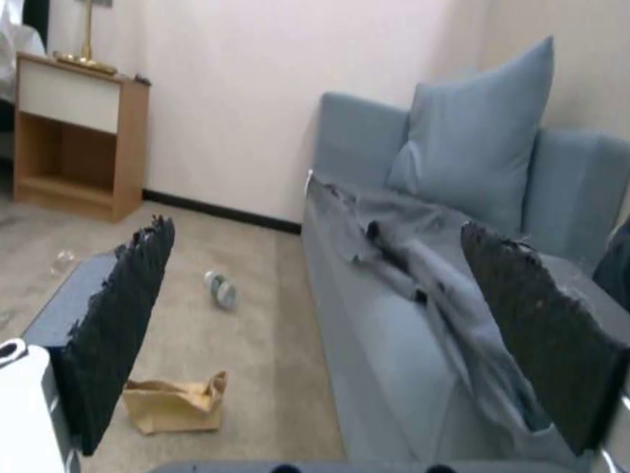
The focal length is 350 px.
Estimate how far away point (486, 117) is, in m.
1.23
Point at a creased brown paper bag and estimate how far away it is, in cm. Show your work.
Position in the image: (160, 406)
Endpoints: (127, 409), (221, 400)
Size in the image = √((221 − 127)² + (409 − 400)²) = 94 px
Physical size ≈ 16.5 cm
Distance from the camera = focal length × physical size / size in the image = 350 × 16.5 / 94 = 61.4 cm
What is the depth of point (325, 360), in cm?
94.8
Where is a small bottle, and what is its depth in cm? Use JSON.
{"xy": [221, 288], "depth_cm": 104.1}
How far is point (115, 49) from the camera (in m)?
1.70
